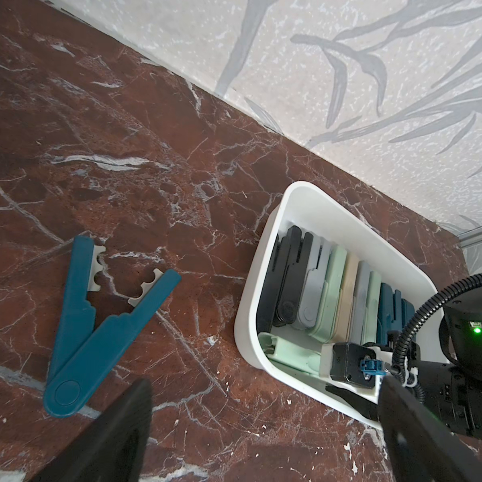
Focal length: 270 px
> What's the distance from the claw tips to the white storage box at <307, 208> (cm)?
34.8 centimeters
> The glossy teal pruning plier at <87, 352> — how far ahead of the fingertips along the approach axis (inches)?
3.9 inches
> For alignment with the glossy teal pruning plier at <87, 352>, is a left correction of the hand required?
yes
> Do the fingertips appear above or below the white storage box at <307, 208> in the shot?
below
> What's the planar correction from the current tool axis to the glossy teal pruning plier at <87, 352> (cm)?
left by 14.6 centimeters, down by 9.1 centimeters
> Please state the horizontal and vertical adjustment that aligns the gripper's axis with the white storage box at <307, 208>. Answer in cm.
right by 6.8 centimeters, down by 6.2 centimeters
